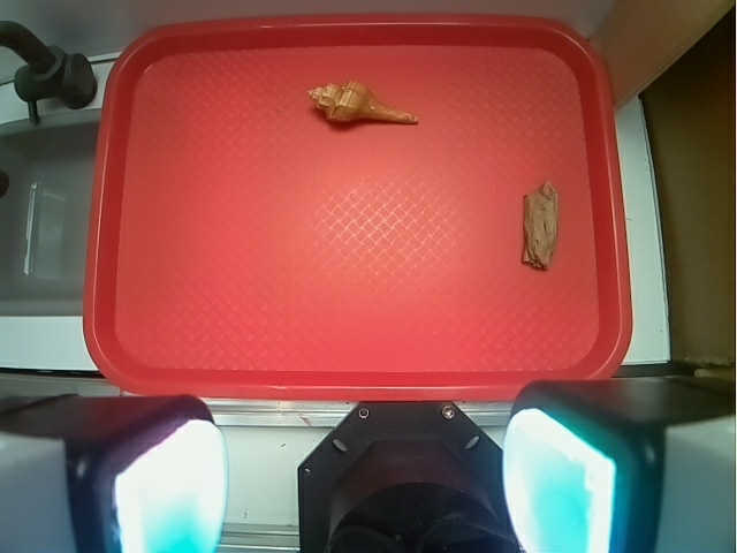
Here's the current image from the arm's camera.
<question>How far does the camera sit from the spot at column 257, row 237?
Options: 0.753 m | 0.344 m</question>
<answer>0.344 m</answer>
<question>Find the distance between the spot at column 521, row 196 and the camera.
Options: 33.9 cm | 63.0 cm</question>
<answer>33.9 cm</answer>
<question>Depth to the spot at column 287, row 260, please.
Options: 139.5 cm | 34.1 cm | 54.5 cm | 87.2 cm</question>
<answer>34.1 cm</answer>
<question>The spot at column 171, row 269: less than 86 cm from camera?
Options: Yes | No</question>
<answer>Yes</answer>
